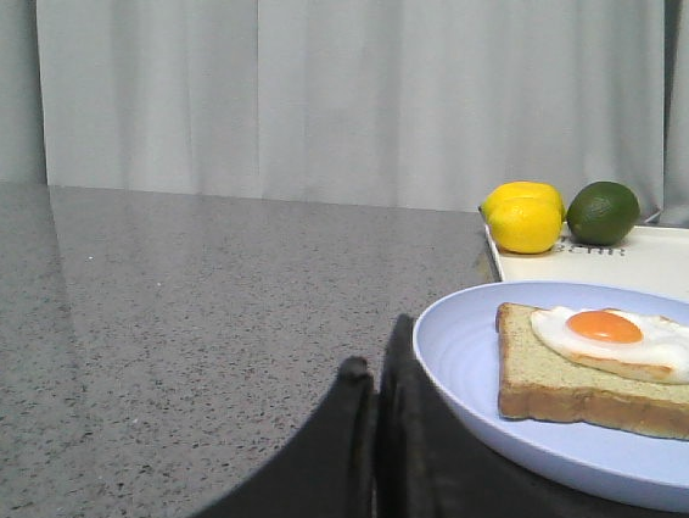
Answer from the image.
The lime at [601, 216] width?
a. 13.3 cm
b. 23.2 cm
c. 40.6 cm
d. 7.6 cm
d
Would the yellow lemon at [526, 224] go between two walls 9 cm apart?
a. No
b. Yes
b
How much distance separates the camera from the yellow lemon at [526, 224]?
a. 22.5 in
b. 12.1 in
a
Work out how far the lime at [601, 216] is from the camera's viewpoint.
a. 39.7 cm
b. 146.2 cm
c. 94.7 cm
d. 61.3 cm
d
